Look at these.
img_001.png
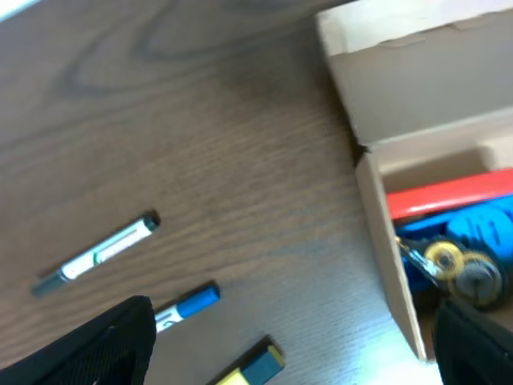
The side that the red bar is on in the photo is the right.
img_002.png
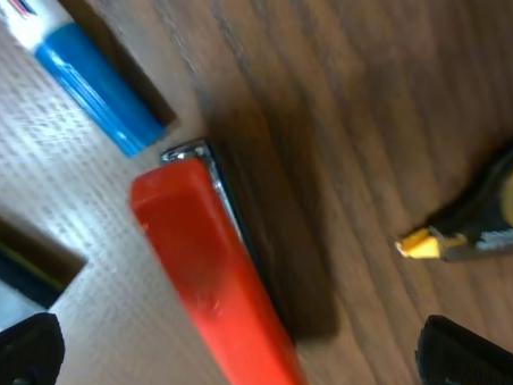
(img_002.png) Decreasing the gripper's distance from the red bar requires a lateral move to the left.
